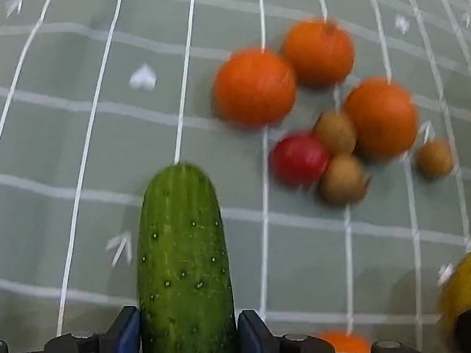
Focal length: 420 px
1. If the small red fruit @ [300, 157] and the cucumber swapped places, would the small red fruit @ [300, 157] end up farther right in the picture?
No.
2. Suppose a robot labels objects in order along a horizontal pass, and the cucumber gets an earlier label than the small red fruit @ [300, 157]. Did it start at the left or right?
Left.
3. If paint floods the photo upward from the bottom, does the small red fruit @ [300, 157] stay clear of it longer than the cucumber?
Yes.
